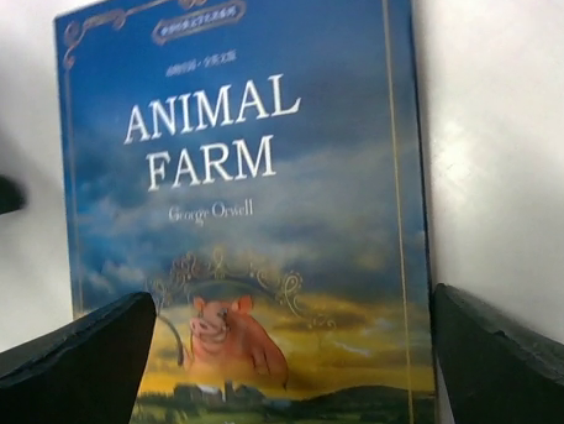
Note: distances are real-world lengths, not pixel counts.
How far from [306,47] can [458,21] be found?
45 millimetres

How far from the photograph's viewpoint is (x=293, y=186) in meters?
0.156

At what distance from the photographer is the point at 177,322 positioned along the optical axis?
6.87 inches

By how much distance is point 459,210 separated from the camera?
0.136 metres

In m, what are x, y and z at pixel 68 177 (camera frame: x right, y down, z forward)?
(-0.086, -0.014, 0.202)

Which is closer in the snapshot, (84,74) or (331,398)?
(331,398)

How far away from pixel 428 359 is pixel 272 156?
0.256 ft

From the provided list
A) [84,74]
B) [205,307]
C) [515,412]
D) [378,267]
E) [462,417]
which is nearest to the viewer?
[515,412]

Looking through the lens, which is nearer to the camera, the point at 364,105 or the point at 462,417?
the point at 462,417

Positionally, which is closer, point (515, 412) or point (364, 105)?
point (515, 412)

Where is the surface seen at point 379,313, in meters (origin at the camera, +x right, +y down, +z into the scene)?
(0.029, 0.030, 0.141)

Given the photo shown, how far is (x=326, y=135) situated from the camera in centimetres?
15.0

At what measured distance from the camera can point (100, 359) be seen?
0.114m

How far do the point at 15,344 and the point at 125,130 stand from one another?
0.115 m

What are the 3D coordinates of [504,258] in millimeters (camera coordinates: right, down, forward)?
(61, 13, 131)

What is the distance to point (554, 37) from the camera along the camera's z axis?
126 mm

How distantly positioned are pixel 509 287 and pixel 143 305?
0.339ft

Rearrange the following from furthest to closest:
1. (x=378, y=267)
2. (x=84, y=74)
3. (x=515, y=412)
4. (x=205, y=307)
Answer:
1. (x=84, y=74)
2. (x=205, y=307)
3. (x=378, y=267)
4. (x=515, y=412)

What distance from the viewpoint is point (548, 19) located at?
0.414 feet

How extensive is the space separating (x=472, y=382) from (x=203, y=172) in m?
0.108

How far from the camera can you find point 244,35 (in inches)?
6.39

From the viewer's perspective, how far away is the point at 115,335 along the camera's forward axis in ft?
0.400

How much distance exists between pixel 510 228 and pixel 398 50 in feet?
0.193
